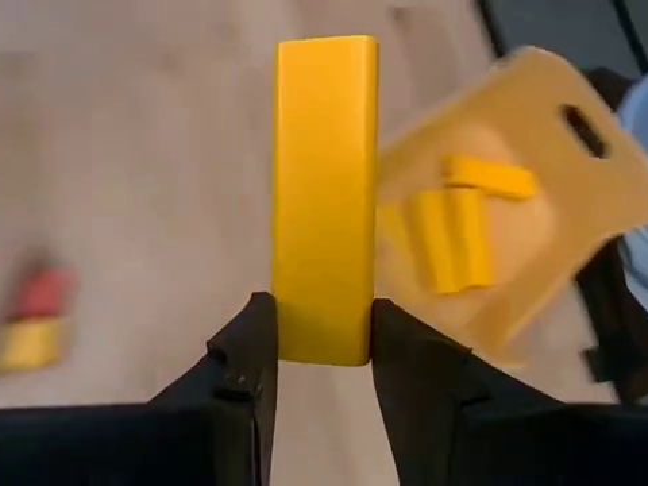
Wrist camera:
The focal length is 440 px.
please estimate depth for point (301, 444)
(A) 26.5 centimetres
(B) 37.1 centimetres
A
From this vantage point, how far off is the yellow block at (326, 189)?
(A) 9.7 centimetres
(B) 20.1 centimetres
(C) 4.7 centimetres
A
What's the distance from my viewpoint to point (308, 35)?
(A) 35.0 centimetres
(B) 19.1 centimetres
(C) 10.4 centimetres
A
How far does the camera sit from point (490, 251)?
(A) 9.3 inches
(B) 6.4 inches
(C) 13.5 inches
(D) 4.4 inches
C
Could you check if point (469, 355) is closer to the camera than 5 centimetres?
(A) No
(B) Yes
A
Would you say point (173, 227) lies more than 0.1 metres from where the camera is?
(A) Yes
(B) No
A
